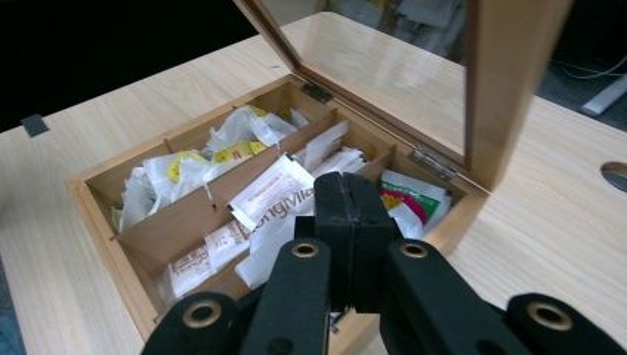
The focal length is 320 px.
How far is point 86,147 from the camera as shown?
1.259 ft

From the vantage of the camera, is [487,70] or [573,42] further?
[573,42]

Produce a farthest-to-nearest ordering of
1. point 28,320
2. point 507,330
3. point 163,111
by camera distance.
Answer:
point 163,111 > point 28,320 > point 507,330

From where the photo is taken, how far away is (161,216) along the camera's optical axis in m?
0.230

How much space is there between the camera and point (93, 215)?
0.741ft

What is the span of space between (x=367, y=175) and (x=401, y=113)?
0.057m

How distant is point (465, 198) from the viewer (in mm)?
230

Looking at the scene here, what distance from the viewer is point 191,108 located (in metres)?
0.430

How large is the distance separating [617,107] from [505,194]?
1.637m

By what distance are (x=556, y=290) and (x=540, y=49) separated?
0.247m

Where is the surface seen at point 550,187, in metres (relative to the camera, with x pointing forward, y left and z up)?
(0.335, -0.250, -0.010)

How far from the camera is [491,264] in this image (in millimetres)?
278

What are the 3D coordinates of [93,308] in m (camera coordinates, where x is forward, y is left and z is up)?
(0.257, 0.177, -0.106)

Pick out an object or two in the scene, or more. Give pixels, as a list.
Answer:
- glass pane (385, 73)

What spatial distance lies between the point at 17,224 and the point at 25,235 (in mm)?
21

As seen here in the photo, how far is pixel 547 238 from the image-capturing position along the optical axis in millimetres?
293

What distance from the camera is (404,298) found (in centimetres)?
6.3

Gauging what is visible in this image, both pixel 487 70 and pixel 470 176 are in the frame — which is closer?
pixel 487 70
